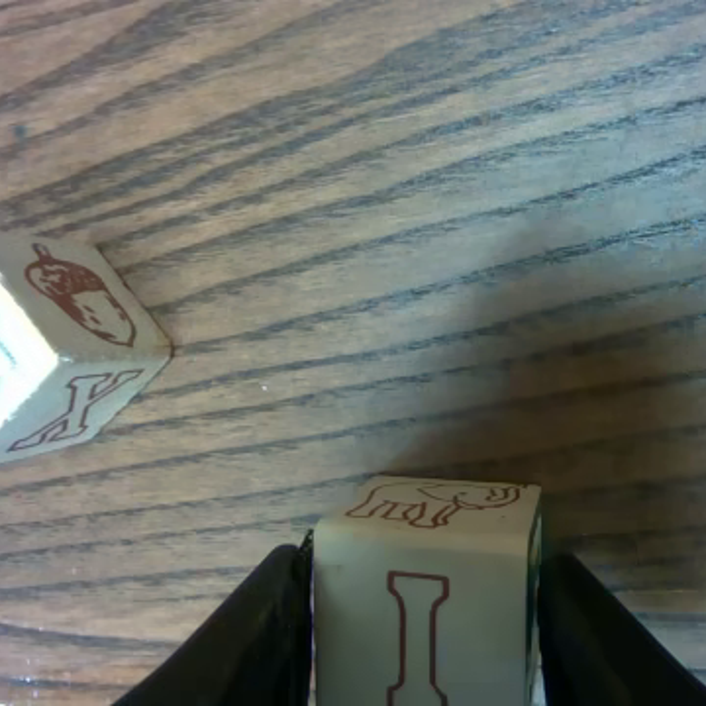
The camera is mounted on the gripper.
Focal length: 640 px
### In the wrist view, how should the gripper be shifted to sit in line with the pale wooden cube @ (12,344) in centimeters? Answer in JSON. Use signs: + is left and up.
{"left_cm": 6.7, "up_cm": 3.1}

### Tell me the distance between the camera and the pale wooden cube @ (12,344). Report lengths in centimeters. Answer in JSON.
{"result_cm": 9.9}

